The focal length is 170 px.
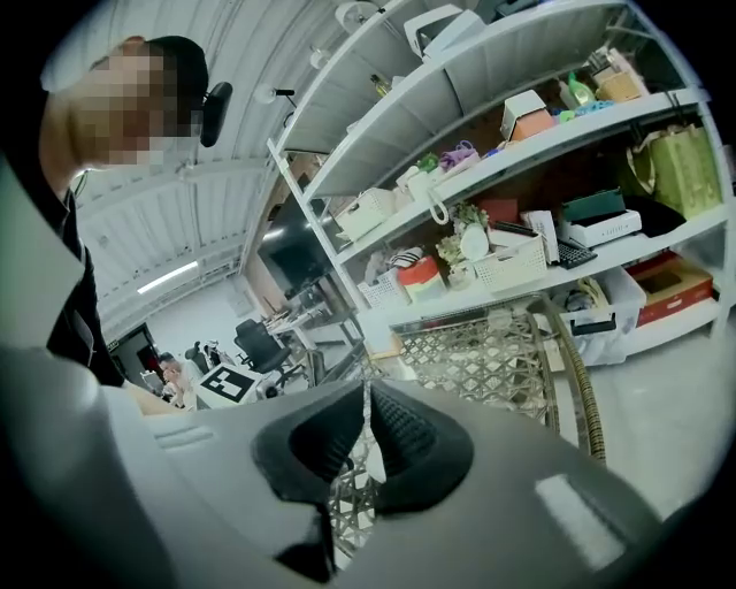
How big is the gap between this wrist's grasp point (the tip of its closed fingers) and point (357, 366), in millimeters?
458

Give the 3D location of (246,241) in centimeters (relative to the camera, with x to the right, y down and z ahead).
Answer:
(-235.5, -102.1, 292.5)

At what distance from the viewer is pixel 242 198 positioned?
7.253 feet

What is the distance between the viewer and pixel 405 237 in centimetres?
128.4

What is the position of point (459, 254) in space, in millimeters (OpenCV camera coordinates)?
(420, -174, 725)

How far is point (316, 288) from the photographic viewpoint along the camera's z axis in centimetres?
177.3

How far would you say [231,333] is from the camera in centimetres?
349.4

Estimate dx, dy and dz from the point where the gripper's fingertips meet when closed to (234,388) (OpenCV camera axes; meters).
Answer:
(-0.147, 0.057, 0.050)

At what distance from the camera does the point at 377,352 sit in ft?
1.631

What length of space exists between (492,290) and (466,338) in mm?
278

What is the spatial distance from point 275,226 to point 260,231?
1.723m

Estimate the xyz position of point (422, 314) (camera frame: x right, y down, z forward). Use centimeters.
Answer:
(26.3, 10.2, 79.7)

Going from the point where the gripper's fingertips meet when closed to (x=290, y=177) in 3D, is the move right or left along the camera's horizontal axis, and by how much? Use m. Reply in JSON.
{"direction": "left", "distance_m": 0.454}

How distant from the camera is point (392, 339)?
46.6cm

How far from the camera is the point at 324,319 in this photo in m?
1.692

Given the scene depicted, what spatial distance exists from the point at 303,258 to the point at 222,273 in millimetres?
3598

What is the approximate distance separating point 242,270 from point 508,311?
4897mm

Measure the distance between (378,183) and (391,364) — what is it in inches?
48.93

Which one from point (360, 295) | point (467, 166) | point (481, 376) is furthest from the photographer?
point (360, 295)

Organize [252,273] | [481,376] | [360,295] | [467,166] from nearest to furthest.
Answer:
1. [481,376]
2. [467,166]
3. [360,295]
4. [252,273]

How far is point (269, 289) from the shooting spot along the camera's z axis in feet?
11.334

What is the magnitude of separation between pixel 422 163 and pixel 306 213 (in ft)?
2.211

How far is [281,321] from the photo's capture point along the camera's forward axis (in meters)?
2.588

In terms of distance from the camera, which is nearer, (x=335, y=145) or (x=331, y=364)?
(x=335, y=145)

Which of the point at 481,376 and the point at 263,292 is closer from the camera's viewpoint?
the point at 481,376

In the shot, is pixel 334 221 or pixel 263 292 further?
pixel 263 292

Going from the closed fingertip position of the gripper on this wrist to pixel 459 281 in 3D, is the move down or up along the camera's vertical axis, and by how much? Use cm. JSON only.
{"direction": "up", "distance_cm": 10.5}
